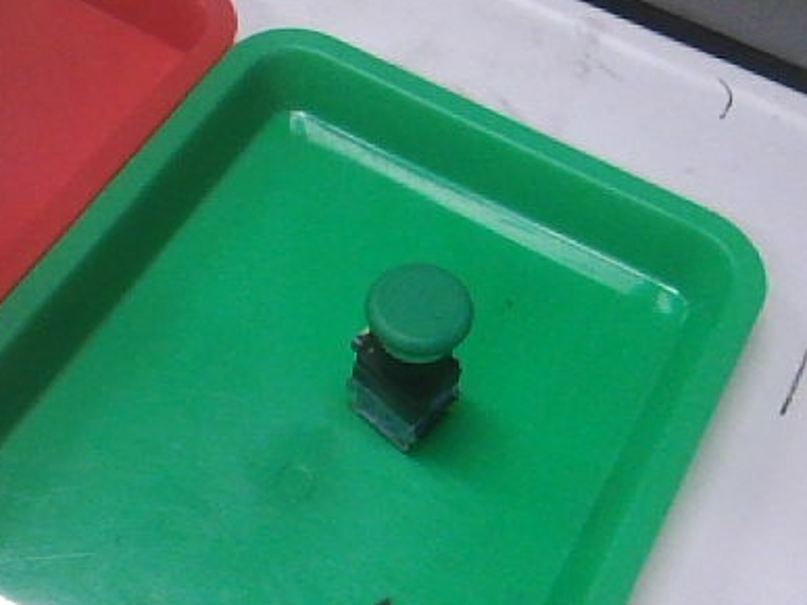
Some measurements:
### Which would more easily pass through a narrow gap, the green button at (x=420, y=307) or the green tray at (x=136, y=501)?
The green button.

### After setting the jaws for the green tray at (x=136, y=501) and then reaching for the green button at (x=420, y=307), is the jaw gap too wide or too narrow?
Too wide.

